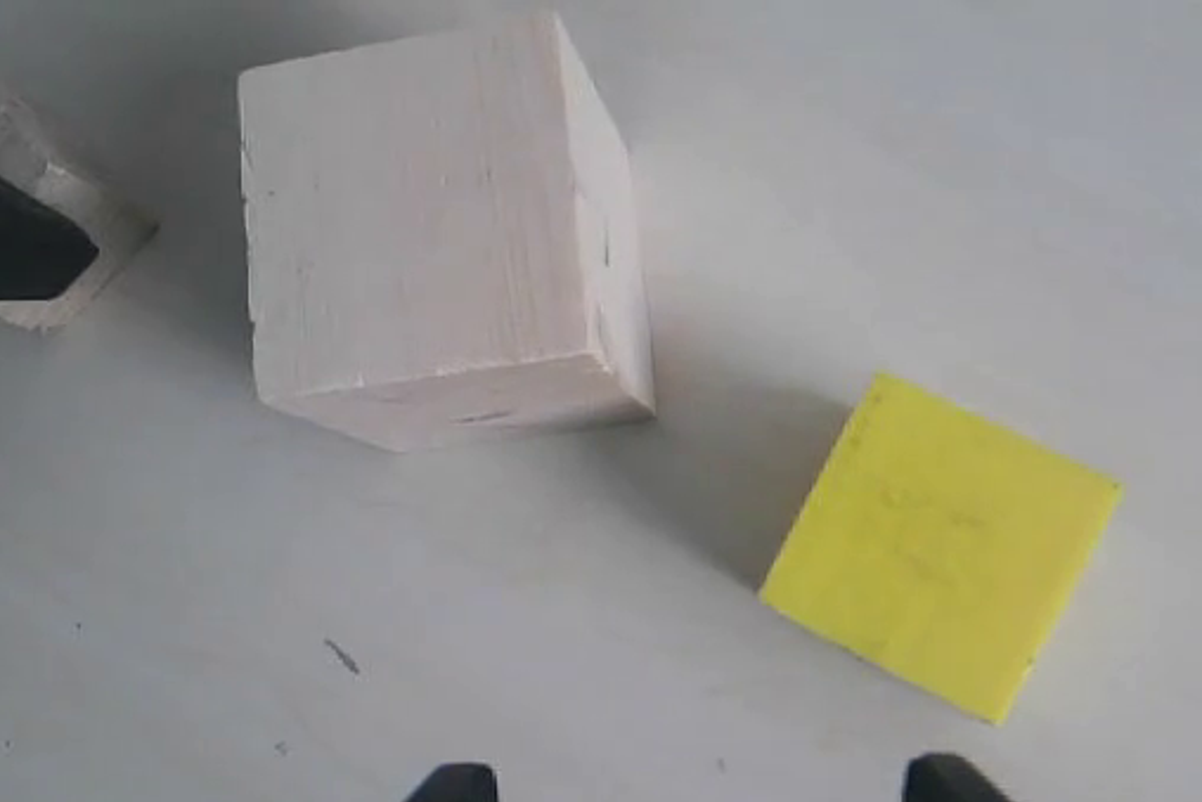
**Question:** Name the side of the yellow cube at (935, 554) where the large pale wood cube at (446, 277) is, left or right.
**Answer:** left

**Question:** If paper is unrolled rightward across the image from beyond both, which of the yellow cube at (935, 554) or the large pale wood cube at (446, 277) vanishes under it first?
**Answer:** the large pale wood cube

